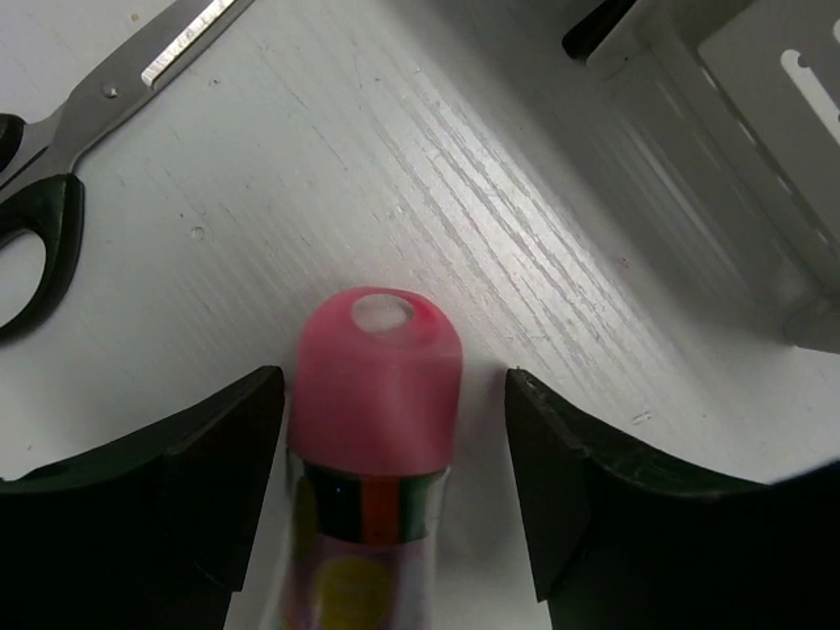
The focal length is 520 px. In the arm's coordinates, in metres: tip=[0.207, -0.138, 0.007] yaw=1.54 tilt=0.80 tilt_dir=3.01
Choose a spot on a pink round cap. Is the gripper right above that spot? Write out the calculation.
Pink round cap: at (381, 357)
Where the gripper would land: (391, 377)
Offset right in the image ~ -0.003 m
Offset up in the image ~ 0.009 m
Image right, in the arm's axes = (cos(yaw), sin(yaw)) = (cos(1.54), sin(1.54)) = (0.031, 1.000)
Image up, in the arm's axes = (-sin(yaw), cos(yaw)) = (-1.000, 0.031)
Move = offset right * image right + offset up * image up = -0.003 * (0.031, 1.000) + 0.009 * (-1.000, 0.031) = (-0.009, -0.003) m
Goal = tip + move = (0.207, -0.138) + (-0.009, -0.003) = (0.198, -0.141) m
Length of the move = sqrt((-0.009)**2 + (-0.003)**2) = 0.009 m
Lined up (within 0.02 m)? 0.009 < 0.02, so yes
